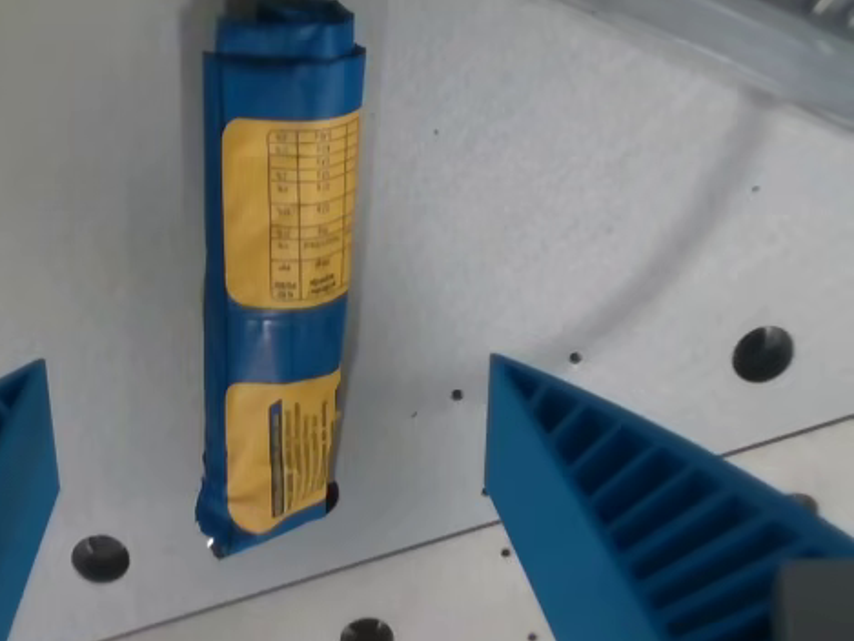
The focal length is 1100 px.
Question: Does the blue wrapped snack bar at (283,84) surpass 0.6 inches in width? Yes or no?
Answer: Yes

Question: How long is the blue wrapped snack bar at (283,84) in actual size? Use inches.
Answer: Roughly 6 inches

